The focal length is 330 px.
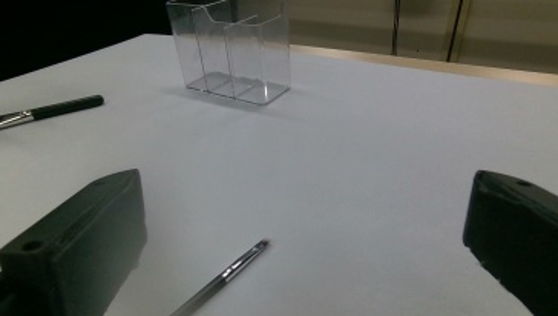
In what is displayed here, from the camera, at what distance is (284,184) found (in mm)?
250

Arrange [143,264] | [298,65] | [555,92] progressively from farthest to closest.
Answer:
[298,65] > [555,92] > [143,264]

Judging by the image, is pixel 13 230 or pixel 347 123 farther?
pixel 347 123

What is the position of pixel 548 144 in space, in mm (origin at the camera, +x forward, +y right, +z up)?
(268, 215, 10)

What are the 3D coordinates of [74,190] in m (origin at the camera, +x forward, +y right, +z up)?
(0.260, -0.162, -0.026)

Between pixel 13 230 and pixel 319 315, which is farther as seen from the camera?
pixel 13 230

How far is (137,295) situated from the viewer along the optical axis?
18.0 centimetres

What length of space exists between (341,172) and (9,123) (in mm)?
363

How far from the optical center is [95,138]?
328 mm

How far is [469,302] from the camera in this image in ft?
0.539

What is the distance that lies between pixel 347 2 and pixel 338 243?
1.480 metres

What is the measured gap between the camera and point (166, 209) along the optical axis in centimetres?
23.6

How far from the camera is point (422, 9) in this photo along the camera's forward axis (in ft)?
4.389

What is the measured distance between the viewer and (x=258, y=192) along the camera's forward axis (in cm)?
24.5

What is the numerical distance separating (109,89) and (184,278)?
0.338m

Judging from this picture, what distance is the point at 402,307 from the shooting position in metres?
0.165

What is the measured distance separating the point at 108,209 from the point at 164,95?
36.2 cm

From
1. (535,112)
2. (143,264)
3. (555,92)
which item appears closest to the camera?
(143,264)

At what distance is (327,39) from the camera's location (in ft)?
5.237

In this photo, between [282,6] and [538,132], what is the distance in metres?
0.259

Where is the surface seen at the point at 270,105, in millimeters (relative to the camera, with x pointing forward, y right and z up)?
(363, -9, 57)

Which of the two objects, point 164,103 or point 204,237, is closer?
point 204,237

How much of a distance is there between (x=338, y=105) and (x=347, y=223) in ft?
0.558
